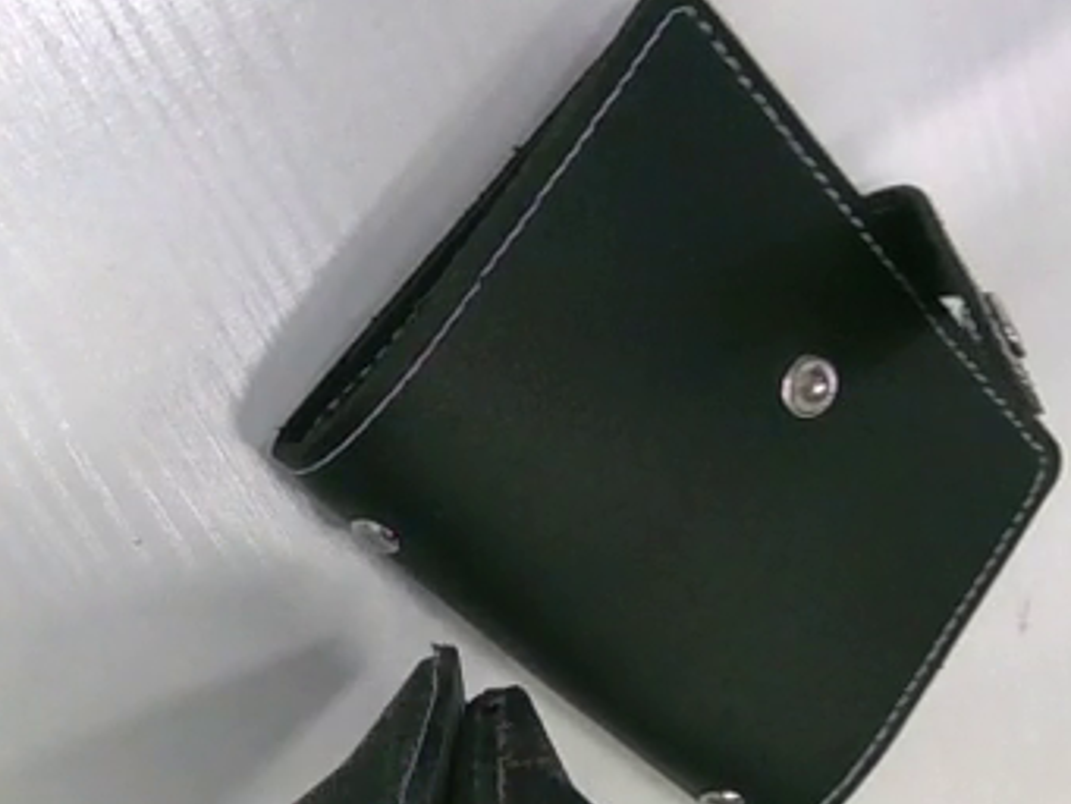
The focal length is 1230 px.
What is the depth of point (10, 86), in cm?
13.1
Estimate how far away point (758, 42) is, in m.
0.17
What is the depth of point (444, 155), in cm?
15.4
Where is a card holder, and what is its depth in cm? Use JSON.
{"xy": [689, 416], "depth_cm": 16.5}
